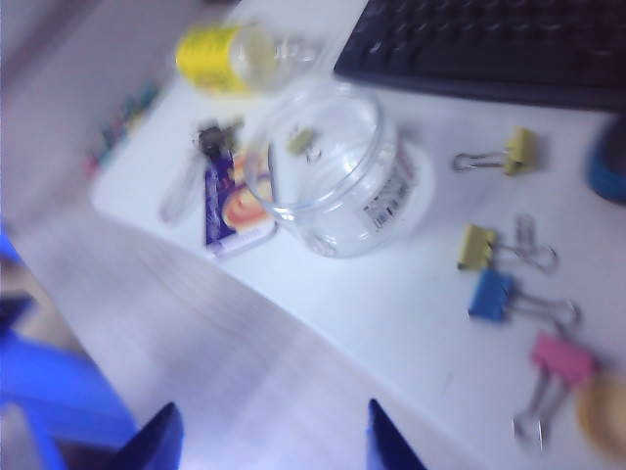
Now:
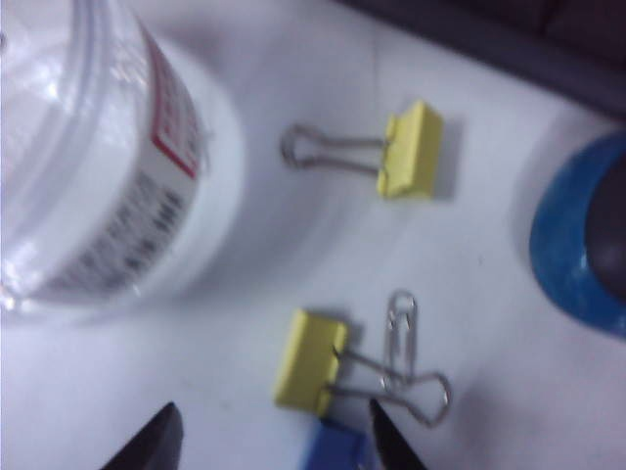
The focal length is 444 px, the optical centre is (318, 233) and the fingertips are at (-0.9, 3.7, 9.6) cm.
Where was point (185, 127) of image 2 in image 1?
[408, 157]
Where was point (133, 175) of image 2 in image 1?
[392, 167]
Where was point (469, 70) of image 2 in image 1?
[549, 112]
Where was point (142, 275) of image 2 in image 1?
[392, 218]
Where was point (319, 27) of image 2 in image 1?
[469, 114]
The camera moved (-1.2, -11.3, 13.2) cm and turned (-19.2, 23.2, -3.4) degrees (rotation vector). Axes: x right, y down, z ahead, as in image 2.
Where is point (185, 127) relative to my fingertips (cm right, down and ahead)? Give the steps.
In image 1: (408, 157)
Lens distortion: small
With the camera's turn undone = (408, 157) rotated by (19.2, -23.2, 3.4) degrees = (234, -13)
Disparity in y = -13 − 127 = -140 px
Pixels from centre = -13 − 233 = -246 px
Depth = (focal length × move down − pixels from centre × move ahead) ÷ disparity = (444 × (-11.3) − (-246) × 13.2) ÷ (-140) = (-5017.2 − (-3247.2)) ÷ (-140) = -1770 ÷ (-140) = 12.6 cm
Right of the camera = (x − centre x) × depth ÷ focal length = (185 − 318) × 12.6 ÷ 444 = -3.8 cm
Down from the camera = (y − centre y) × depth ÷ focal length = (127 − 233) × 12.6 ÷ 444 = -3.0 cm
From the fingertips = (right, down, depth) − fingertips = (-3.8, -3.0, 12.6) − (-0.9, 3.7, 9.6) = (-2.9, -6.7, 3.0) cm
Would the fingertips close on that exact spot? no
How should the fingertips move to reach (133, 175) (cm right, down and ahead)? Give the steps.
In image 1: (392, 167)
Lens distortion: small
With the camera's turn undone = (392, 167) rotated by (19.2, -23.2, 3.4) degrees = (215, -4)
Disparity in y = -4 − 175 = -179 px
Pixels from centre = -4 − 233 = -237 px
Depth = (focal length × move down − pixels from centre × move ahead) ÷ disparity = (444 × (-11.3) − (-237) × 13.2) ÷ (-179) = (-5017.2 − (-3128.4)) ÷ (-179) = -1888.8 ÷ (-179) = 10.6 cm
Right of the camera = (x − centre x) × depth ÷ focal length = (133 − 318) × 10.6 ÷ 444 = -4.4 cm
Down from the camera = (y − centre y) × depth ÷ focal length = (175 − 233) × 10.6 ÷ 444 = -1.4 cm
From the fingertips = (right, down, depth) − fingertips = (-4.4, -1.4, 10.6) − (-0.9, 3.7, 9.6) = (-3.5, -5.1, 1.0) cm
Would the fingertips close on that exact spot? no
